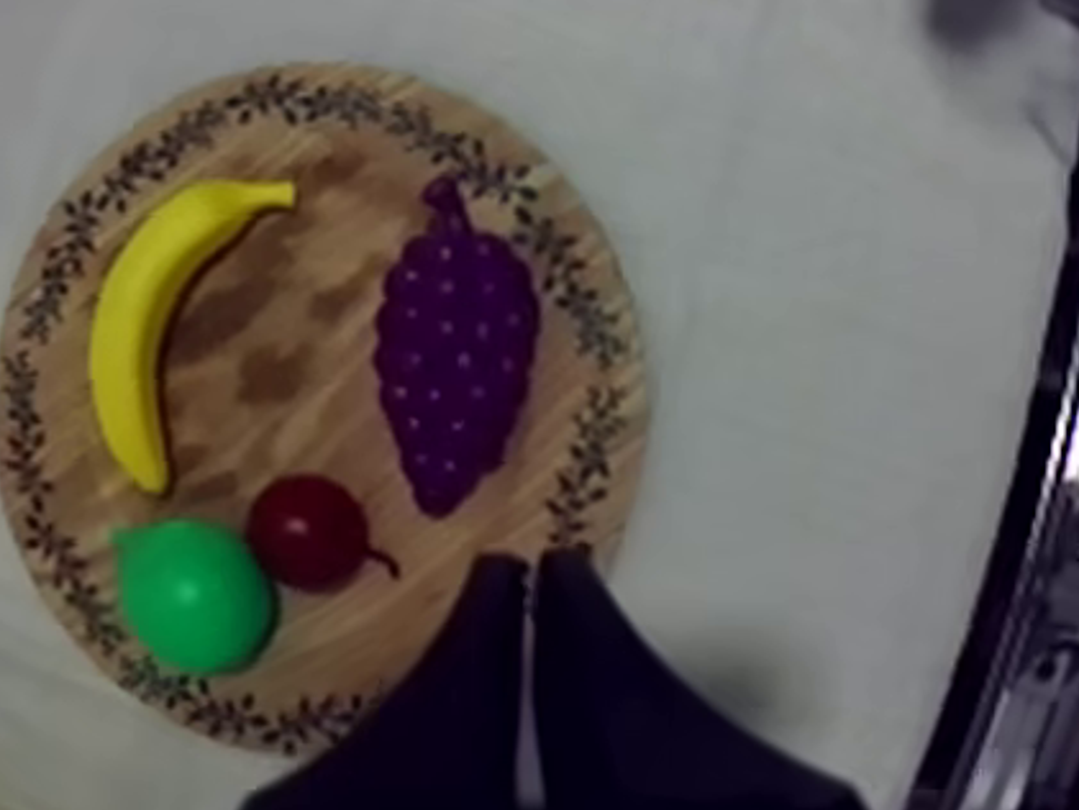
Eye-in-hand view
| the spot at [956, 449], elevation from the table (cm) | 0.0 |
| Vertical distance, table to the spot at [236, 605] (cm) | 4.9 |
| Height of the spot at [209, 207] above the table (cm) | 2.7 |
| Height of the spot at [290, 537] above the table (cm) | 4.5 |
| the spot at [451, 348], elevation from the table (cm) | 5.2 |
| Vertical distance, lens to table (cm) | 44.0 |
